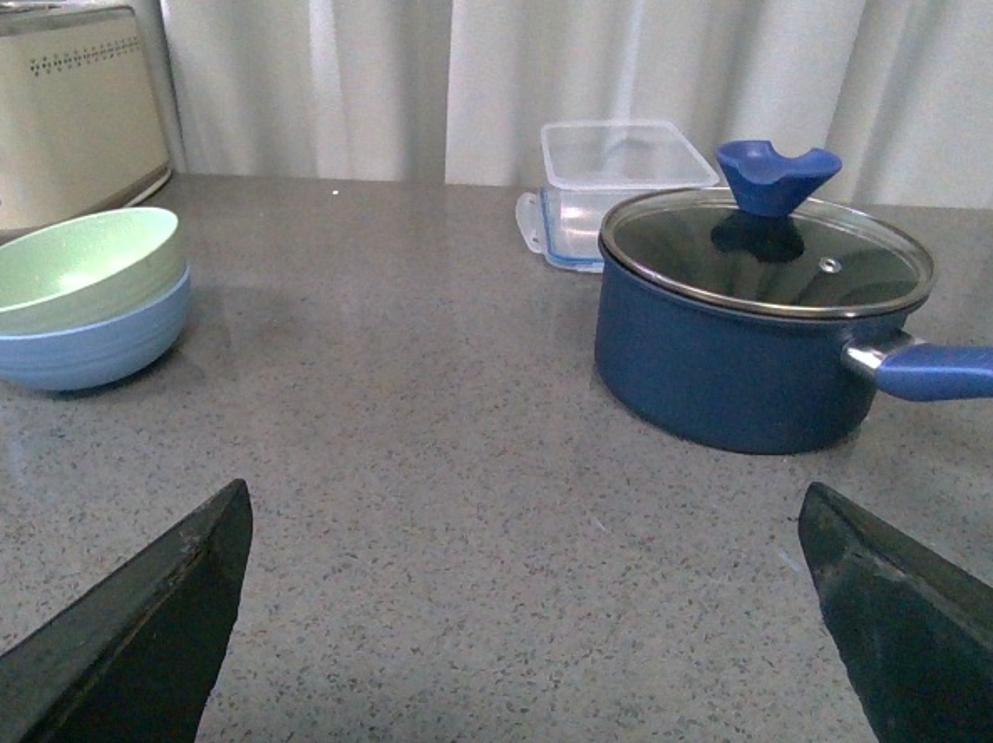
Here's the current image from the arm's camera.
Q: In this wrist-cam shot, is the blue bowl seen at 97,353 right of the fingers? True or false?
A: false
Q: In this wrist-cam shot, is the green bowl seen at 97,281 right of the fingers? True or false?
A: false
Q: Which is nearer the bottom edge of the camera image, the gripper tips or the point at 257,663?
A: the point at 257,663
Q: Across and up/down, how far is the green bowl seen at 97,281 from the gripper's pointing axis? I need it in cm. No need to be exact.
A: left 19 centimeters / down 7 centimeters
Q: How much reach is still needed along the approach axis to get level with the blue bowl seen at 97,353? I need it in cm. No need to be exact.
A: 23 centimeters
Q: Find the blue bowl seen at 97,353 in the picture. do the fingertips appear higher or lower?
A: lower
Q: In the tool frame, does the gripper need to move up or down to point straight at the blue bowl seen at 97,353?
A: down
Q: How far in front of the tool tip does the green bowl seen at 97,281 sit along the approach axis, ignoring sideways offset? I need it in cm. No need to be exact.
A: 23 centimeters
